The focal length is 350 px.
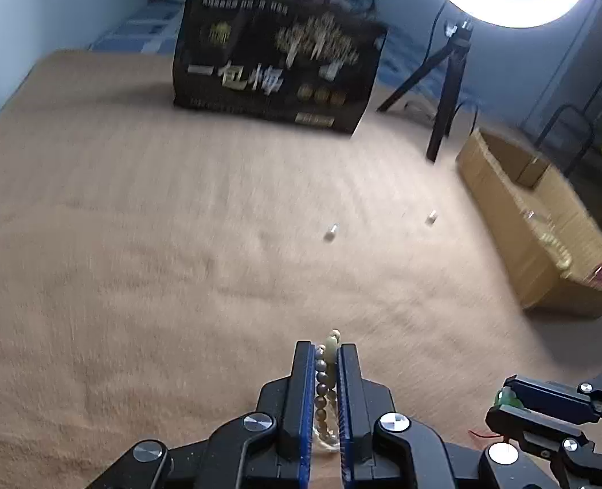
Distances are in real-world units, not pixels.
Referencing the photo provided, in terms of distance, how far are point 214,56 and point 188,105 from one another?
69 mm

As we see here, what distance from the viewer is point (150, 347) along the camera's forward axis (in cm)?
19.7

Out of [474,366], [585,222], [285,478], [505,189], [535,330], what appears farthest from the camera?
[585,222]

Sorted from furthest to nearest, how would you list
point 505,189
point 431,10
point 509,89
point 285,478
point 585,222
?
point 509,89, point 431,10, point 585,222, point 505,189, point 285,478

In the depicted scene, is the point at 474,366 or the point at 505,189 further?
the point at 505,189

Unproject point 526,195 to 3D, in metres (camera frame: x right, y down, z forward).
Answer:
(0.344, -0.080, 0.460)

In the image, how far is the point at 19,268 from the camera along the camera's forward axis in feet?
0.65

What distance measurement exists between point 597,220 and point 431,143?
1636mm

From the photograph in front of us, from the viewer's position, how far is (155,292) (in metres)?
0.22

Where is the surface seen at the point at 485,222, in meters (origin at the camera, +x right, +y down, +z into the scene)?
(0.216, -0.029, 0.376)

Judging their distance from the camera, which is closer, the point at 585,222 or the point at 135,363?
the point at 135,363

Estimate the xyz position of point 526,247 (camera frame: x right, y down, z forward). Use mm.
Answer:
(218, 1, 292)

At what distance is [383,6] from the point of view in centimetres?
136.0

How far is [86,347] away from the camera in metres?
0.18

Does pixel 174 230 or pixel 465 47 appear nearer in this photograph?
pixel 174 230

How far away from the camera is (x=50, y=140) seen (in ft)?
0.97

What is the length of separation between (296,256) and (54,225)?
0.656 ft

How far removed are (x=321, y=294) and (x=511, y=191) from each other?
0.761ft

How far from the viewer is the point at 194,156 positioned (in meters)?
0.33

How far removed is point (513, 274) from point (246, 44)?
38.0 cm

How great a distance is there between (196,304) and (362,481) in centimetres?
18.4

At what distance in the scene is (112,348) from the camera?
188 mm

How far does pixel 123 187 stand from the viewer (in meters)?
0.28
